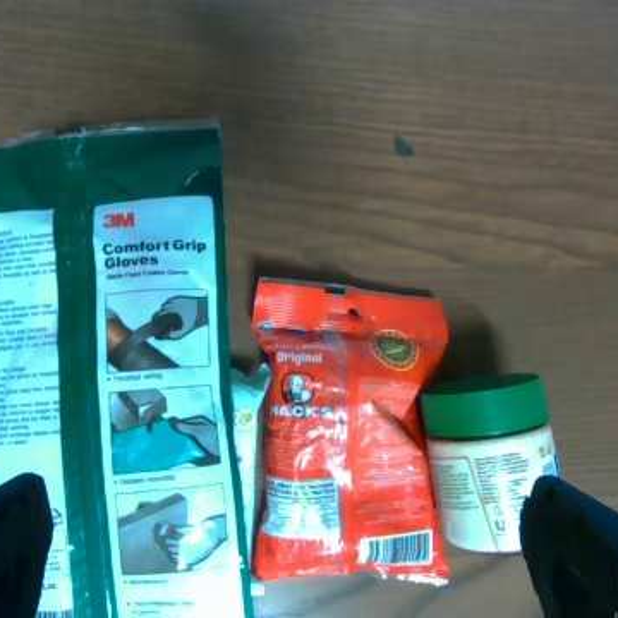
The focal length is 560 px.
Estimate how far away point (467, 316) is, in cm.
35.1
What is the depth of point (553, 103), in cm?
37.8
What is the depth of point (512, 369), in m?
0.354
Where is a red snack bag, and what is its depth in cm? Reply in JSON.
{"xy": [352, 342], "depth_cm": 30.2}
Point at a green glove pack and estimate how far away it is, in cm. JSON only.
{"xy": [93, 215], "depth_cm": 28.0}
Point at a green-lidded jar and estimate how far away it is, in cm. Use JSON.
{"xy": [486, 412], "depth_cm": 28.2}
